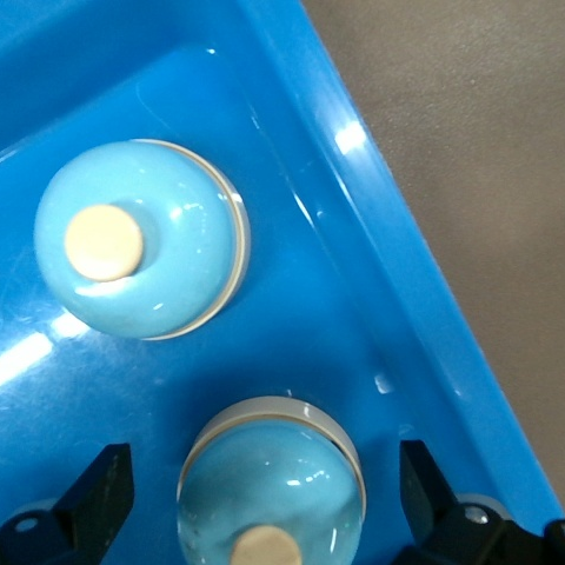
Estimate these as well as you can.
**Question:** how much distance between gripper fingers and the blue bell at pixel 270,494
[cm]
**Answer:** The gap is 4.1 centimetres.

